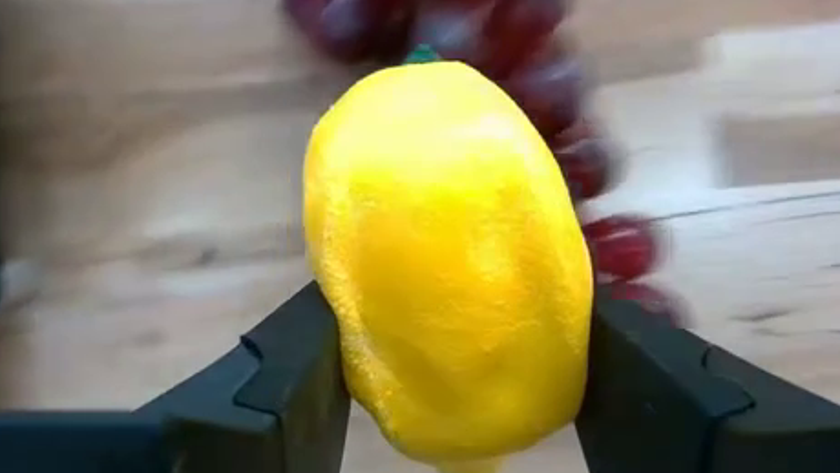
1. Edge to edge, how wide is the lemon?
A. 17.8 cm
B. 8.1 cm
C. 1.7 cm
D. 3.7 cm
D.
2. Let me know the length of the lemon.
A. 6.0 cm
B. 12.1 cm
A.
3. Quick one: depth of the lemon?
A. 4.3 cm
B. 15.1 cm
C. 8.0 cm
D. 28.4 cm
C.
